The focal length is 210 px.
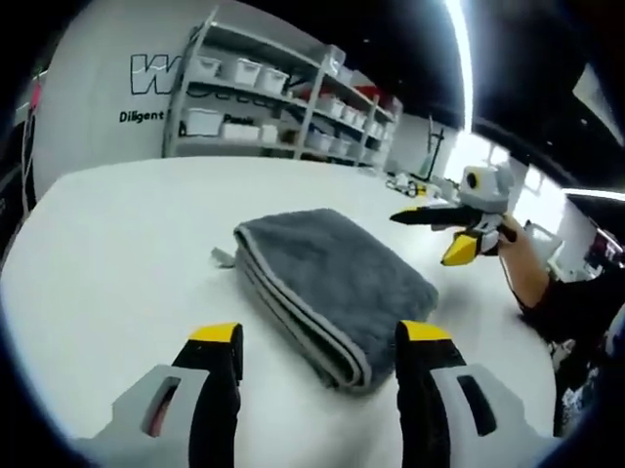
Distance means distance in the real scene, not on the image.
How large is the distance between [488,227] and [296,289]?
0.765 ft

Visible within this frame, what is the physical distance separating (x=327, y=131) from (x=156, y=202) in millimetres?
3787

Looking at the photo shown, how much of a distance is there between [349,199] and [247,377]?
0.556m

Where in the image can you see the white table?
(117, 253)

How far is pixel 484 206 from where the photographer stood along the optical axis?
220mm

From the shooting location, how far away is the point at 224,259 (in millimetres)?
222

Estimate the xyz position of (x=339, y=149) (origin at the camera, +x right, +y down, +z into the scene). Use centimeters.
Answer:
(37.8, -137.5, 319.8)

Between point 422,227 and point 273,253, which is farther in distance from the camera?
point 422,227

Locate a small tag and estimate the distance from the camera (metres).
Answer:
[223,255], 0.225 metres

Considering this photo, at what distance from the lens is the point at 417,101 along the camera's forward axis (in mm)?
3973

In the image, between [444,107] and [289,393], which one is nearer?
[289,393]

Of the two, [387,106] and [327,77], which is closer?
[327,77]

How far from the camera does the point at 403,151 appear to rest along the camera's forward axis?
5.065 metres

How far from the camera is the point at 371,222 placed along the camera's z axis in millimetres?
476

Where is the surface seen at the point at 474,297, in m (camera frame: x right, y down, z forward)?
(0.289, 0.118, 0.285)

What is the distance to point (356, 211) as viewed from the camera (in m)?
0.522

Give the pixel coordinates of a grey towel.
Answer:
(336, 284)

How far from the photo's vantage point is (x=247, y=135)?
2086 millimetres

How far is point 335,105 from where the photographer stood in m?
2.507

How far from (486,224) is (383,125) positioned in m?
4.953
